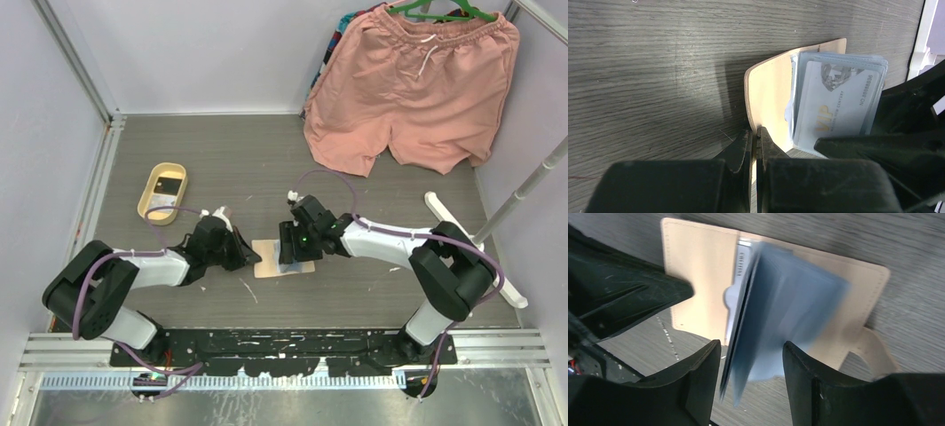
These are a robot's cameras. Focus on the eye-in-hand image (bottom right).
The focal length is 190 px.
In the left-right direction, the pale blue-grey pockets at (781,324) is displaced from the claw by 2.4 centimetres right.
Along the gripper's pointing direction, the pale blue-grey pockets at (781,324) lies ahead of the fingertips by 1.0 centimetres.
